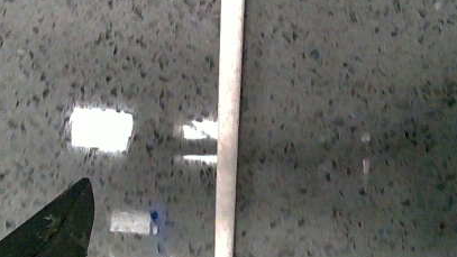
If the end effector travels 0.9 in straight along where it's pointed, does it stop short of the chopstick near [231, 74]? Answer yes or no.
Yes.

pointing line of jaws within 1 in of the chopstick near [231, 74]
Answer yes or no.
Yes.

